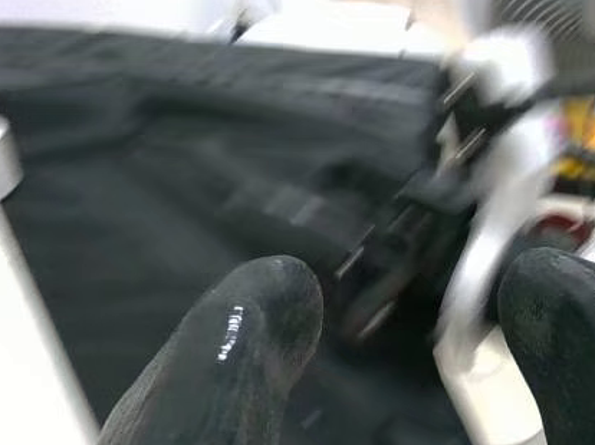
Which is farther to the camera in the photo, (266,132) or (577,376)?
(266,132)

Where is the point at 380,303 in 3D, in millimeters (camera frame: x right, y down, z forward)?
(32, 32, 222)

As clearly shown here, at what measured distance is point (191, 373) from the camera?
6.5 cm

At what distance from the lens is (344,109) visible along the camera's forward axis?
457 mm

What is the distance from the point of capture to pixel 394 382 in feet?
0.70

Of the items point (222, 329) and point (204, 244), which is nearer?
point (222, 329)

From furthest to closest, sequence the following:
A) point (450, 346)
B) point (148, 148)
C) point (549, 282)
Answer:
point (148, 148) > point (450, 346) > point (549, 282)

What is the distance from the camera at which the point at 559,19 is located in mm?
471

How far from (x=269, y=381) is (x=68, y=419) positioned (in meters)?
0.15

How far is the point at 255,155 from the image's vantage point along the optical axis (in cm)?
38.4

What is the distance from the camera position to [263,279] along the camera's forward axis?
8.9 cm

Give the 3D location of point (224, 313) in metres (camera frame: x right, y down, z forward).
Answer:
(-0.009, 0.012, 0.075)

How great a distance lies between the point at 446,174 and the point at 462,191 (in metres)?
0.01

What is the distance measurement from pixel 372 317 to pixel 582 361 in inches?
6.15

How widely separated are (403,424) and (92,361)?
0.12 m

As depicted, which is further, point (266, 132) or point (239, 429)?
point (266, 132)

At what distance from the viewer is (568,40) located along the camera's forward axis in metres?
0.47

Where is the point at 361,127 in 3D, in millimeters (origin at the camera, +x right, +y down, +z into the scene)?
(47, -69, 421)

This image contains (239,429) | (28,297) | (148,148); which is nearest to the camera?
(239,429)

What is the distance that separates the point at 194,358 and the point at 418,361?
169 mm

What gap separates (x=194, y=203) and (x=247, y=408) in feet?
0.91

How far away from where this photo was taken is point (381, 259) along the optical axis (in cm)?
22.2

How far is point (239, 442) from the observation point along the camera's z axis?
60 mm
